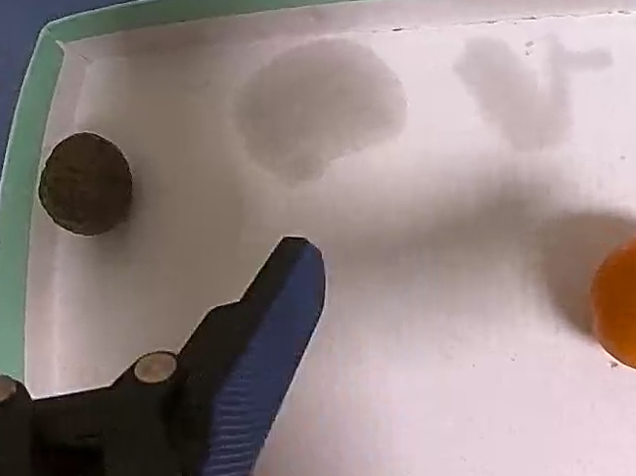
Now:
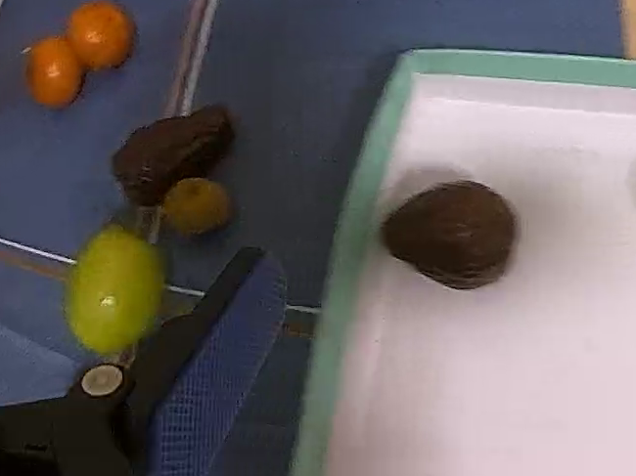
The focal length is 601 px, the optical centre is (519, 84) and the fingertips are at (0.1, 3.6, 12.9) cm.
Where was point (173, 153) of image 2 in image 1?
out of view
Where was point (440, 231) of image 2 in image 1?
[54, 184]
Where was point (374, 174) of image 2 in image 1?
[29, 142]
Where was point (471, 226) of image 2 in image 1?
[74, 176]
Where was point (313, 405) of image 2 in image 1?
out of view
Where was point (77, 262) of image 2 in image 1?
out of view
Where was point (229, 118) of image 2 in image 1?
out of view
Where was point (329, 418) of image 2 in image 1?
out of view
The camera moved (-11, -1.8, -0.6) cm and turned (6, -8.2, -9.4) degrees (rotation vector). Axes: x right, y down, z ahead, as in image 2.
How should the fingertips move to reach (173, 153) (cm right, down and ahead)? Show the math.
Match in image 1: out of view, so can't triangulate
Depth ≈ 20.5 cm
Right of the camera ≈ -13.4 cm
Down from the camera ≈ 2.7 cm
From the fingertips = (right, down, depth) - fingertips = (-13.4, 2.7, 20.5) - (0.1, 3.6, 12.9) = (-13.5, -0.9, 7.6) cm
If I closed now, would that point be between the fingertips? no
